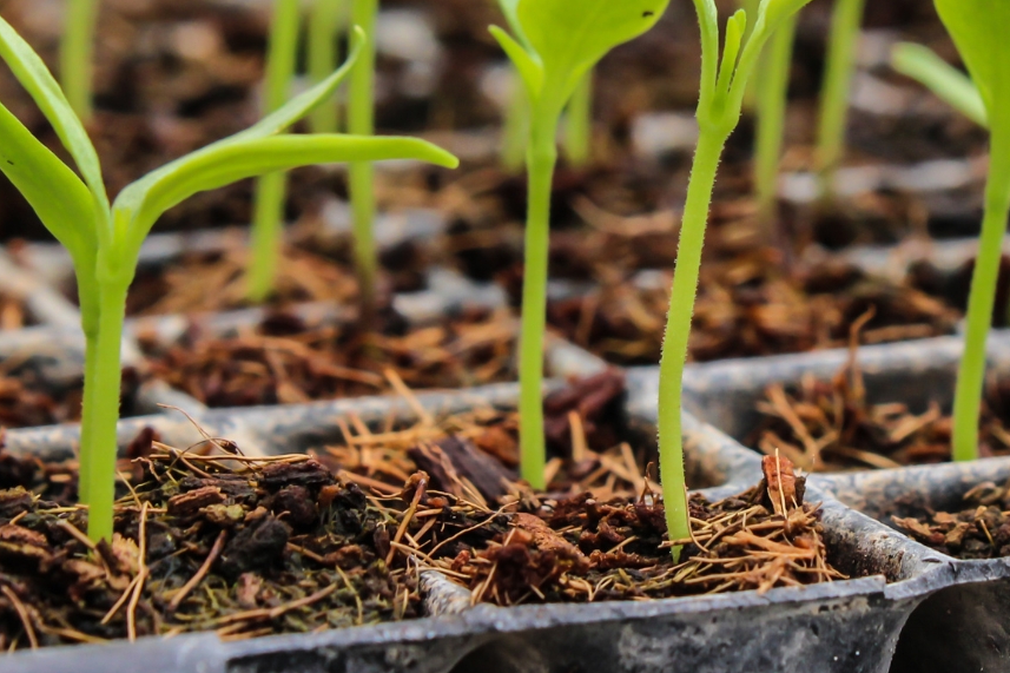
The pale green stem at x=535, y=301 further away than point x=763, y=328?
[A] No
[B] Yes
[A] No

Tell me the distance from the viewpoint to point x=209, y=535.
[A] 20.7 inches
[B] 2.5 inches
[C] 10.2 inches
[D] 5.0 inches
[C] 10.2 inches

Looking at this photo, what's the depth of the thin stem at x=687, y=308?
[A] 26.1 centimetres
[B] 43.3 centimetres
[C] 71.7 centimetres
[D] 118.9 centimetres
[A] 26.1 centimetres

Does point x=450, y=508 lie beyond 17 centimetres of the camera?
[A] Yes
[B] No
[A] Yes

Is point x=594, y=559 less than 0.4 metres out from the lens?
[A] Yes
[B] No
[A] Yes

